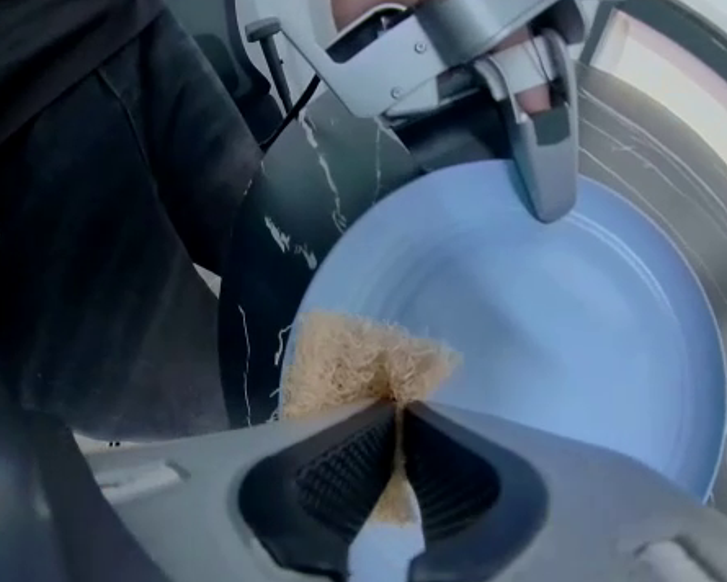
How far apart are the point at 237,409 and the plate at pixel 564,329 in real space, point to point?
Approx. 19.3 cm
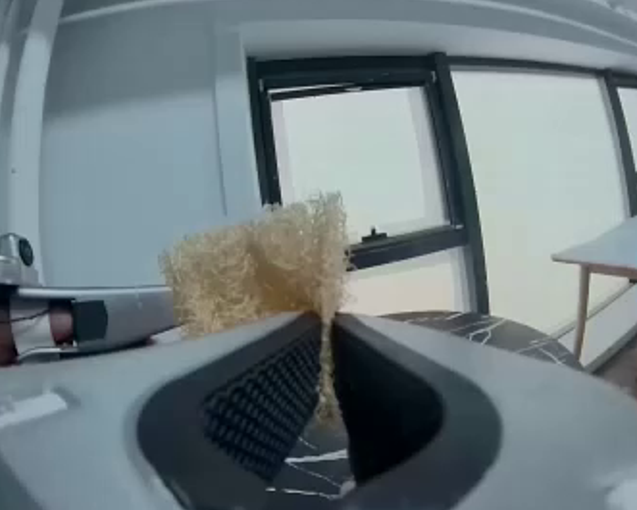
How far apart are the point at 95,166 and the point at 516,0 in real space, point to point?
Approx. 197.5 cm
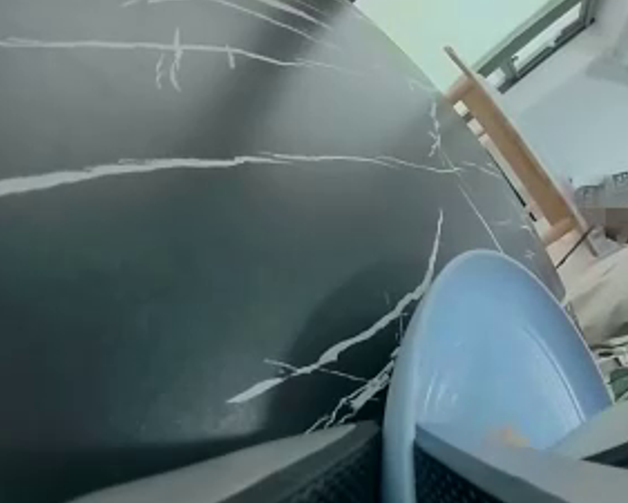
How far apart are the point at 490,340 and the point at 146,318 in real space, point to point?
Approx. 15.9 cm
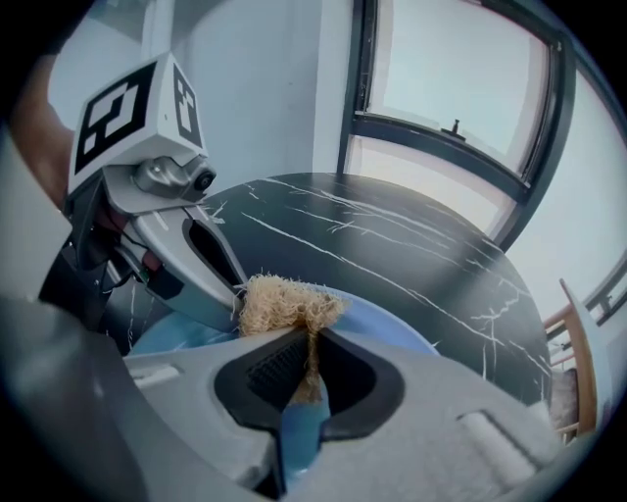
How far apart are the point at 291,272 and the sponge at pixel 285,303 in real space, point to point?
Approx. 6.0 cm
